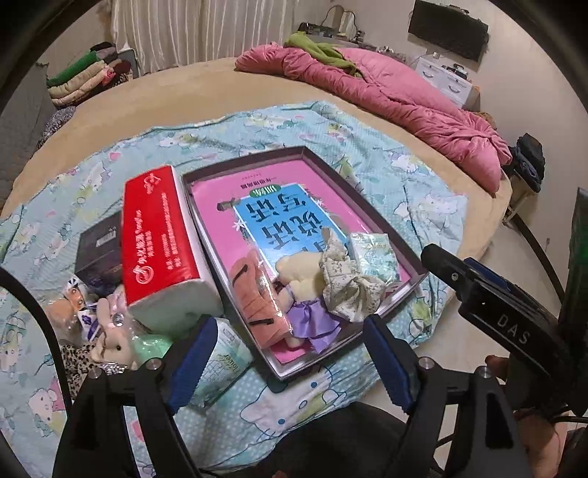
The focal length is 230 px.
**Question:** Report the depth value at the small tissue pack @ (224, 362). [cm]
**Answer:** 17.1 centimeters

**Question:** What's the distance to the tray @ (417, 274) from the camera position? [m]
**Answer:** 0.270 meters

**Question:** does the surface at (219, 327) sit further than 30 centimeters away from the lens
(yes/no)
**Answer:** No

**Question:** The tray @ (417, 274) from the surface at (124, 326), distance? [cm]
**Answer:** 35.4 centimeters

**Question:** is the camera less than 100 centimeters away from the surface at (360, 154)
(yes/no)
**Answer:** Yes

